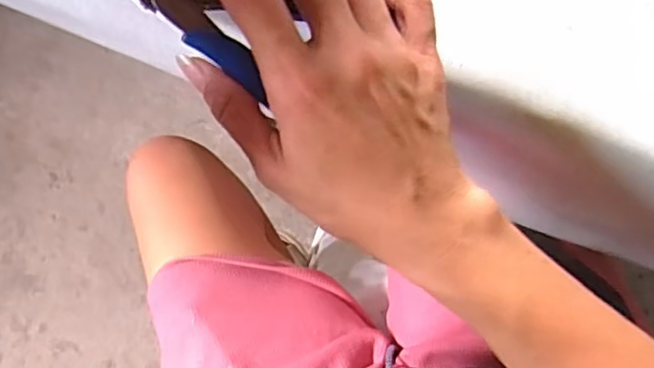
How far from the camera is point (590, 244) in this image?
395 millimetres

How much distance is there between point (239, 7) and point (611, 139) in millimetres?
187

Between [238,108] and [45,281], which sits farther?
[45,281]

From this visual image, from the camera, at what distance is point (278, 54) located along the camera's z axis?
0.720 feet

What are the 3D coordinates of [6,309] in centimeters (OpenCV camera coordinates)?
(-57.6, 22.9, 112.3)

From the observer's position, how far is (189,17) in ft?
0.839

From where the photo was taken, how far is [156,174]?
0.532 m

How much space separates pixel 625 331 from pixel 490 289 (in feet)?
0.223

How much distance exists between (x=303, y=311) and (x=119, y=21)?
236mm

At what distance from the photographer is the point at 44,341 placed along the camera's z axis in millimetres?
1114

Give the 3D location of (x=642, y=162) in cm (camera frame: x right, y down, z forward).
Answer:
(15.7, -1.1, 29.1)

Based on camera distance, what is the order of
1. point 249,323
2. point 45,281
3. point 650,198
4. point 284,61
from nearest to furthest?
point 284,61 → point 650,198 → point 249,323 → point 45,281

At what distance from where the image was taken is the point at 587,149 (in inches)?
11.69

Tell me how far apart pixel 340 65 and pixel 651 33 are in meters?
0.220

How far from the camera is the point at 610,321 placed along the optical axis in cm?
24.7

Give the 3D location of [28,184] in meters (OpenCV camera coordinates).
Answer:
(-0.533, 0.004, 1.139)

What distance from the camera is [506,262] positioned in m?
0.240

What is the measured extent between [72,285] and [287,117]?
40.06 inches

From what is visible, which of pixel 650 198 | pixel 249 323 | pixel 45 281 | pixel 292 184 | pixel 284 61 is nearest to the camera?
pixel 284 61

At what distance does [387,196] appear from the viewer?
232mm

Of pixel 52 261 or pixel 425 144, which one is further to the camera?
pixel 52 261

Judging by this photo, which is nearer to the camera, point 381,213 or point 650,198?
point 381,213

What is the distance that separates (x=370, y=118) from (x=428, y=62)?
42 mm
